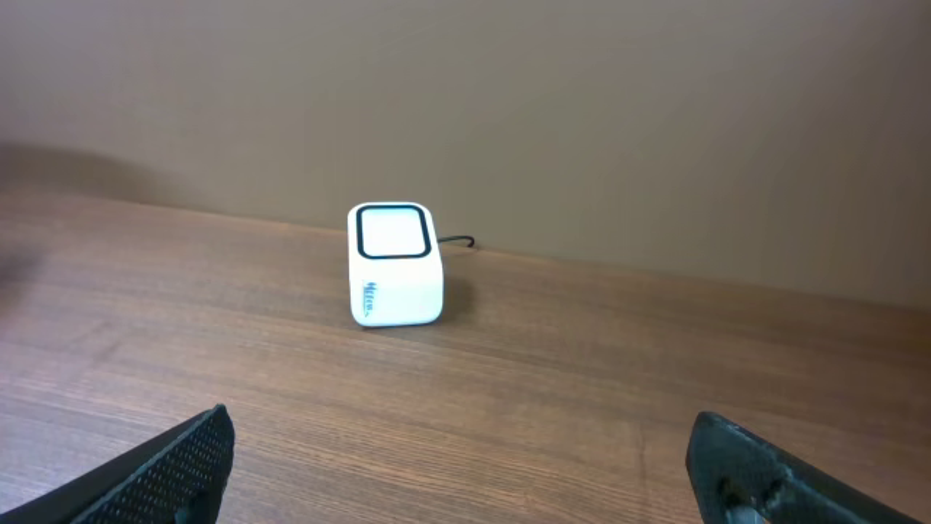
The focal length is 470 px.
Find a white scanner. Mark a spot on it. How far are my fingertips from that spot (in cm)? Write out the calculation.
Where the fingertips would meet: pixel (460, 433), depth ≈ 9.5 cm
White scanner: pixel (396, 262), depth ≈ 44.9 cm
Forward = object depth − fingertip depth = 44.9 − 9.5 = 35.4 cm
Right of the fingertips ≈ -6.1 cm
Down from the fingertips ≈ -3.3 cm
Distance = √(forward² + right² + down²) = √(35.4² + (-6.1)² + (-3.3)²) = 36.1 cm
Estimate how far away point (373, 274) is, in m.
0.440
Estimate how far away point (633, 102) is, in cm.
53.3
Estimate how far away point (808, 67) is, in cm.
48.5
